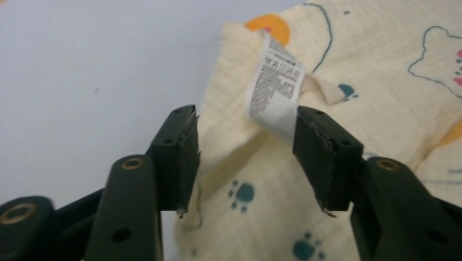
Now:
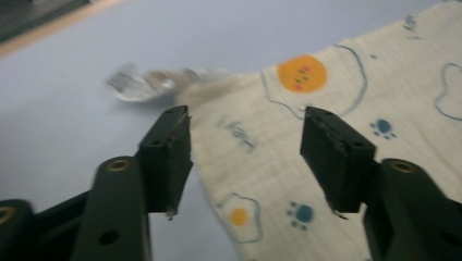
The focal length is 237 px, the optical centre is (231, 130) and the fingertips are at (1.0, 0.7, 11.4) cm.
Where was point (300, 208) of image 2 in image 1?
[240, 187]
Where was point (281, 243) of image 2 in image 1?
[221, 227]
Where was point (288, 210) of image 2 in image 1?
[230, 191]
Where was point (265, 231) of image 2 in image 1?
[205, 216]
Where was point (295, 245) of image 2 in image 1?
[234, 229]
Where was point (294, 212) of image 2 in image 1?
[235, 193]
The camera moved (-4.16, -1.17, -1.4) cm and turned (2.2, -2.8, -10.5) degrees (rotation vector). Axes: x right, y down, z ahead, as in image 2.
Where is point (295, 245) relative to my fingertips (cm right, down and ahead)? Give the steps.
Match in image 1: (234, 229)
Lens distortion: small
Corrected for the turn = (234, 229) rotated by (-2.2, 2.8, 10.5) degrees = (226, 240)
Parallax in x = 226 - 295 = -69 px
Pixels from centre = 226 - 231 = -5 px
Depth = (focal length * move right - pixels from centre * move ahead) / parallax = (237 * (-4.16) - (-5) * (-1.4)) / (-69) = (-985.92 - 7) / (-69) = -992.92 / (-69) = 14.4 cm
Right of the camera = (x - centre x) * depth / focal length = (295 - 231) * 14.4 / 237 = 3.9 cm
Down from the camera = (y - centre y) * depth / focal length = (245 - 130) * 14.4 / 237 = 7.0 cm
Offset = (right, down, depth) - fingertips = (3.9, 7.0, 14.4) - (1.0, 0.7, 11.4) = (2.9, 6.3, 3.0) cm
Between the fingers? no
